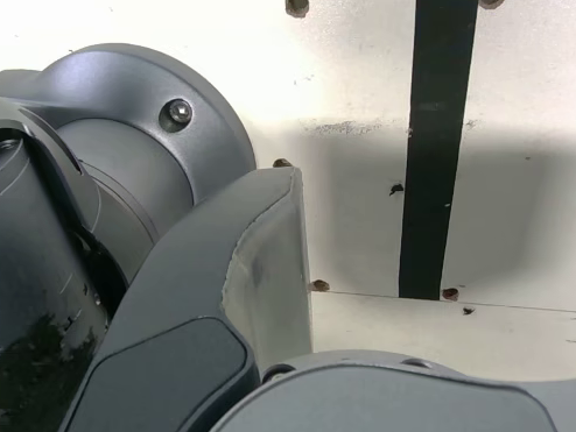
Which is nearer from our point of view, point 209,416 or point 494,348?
point 209,416

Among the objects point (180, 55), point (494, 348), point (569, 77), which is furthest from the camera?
point (494, 348)

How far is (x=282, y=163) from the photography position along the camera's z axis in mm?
198

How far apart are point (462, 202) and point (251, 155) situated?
9.2 cm

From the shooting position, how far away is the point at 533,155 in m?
0.174

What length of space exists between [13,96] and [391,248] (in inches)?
6.87

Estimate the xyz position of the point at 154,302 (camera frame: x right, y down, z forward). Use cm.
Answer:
(-2.3, 1.5, 8.0)

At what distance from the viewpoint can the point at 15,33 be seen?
0.186 m

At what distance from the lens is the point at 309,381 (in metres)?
0.061

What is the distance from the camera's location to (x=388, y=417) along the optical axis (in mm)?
54

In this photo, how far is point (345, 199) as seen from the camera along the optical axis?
202 millimetres

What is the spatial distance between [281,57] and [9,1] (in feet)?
0.362

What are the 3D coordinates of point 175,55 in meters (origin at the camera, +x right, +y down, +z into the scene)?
(-0.044, -0.063, 0.179)

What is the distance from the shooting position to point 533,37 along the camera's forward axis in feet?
0.493

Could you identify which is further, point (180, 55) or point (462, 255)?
point (462, 255)

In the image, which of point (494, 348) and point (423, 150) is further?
point (494, 348)

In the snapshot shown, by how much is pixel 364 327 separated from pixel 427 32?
156 millimetres

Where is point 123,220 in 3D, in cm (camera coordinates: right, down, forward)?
(-5.3, 0.1, 14.7)

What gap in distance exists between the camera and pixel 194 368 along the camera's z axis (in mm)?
68

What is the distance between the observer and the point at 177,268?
0.086 metres

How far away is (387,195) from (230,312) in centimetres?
13.3

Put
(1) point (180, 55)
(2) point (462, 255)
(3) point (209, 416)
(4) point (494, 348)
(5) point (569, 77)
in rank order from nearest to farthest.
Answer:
(3) point (209, 416)
(5) point (569, 77)
(1) point (180, 55)
(2) point (462, 255)
(4) point (494, 348)

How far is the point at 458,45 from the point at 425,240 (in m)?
0.087
